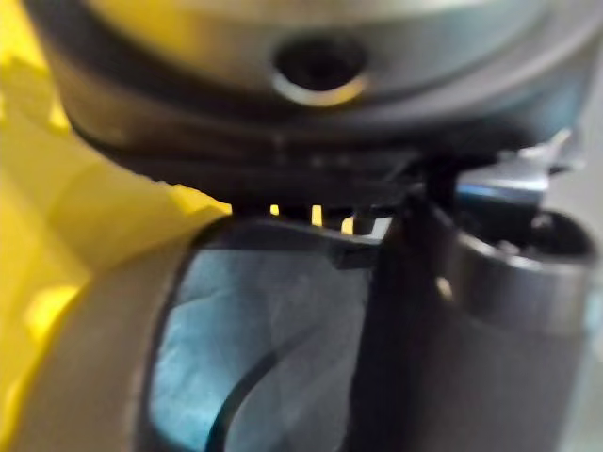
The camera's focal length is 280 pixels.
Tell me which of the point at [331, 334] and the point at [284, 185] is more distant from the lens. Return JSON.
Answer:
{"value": "point at [331, 334]"}
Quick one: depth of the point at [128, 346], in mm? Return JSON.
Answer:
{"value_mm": 75}
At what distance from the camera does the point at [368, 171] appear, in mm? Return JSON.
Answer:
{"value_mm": 61}
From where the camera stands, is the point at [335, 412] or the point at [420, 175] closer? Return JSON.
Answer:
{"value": "point at [420, 175]"}
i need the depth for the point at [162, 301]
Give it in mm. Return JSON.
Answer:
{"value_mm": 87}
